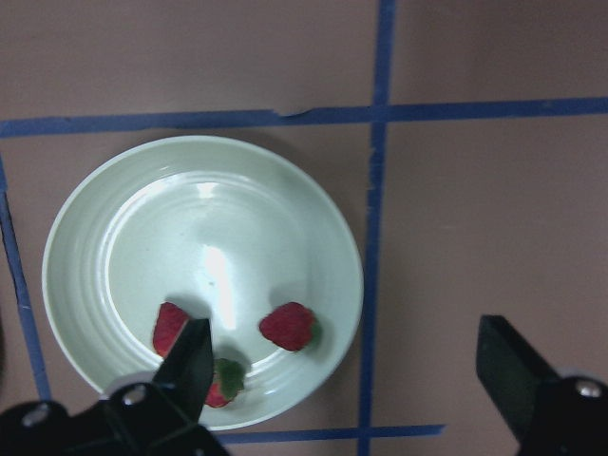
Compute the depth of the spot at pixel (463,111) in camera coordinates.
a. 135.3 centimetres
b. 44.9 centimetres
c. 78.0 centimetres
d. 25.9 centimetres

d

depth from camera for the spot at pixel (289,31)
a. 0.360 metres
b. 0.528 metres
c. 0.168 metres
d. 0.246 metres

d

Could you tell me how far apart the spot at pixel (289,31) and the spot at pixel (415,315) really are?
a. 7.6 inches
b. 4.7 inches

a

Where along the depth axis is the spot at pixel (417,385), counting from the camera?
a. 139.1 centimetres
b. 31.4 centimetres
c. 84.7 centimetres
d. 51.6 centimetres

b

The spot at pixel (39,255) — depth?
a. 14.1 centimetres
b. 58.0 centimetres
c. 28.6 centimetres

c

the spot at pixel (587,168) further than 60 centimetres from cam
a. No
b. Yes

a

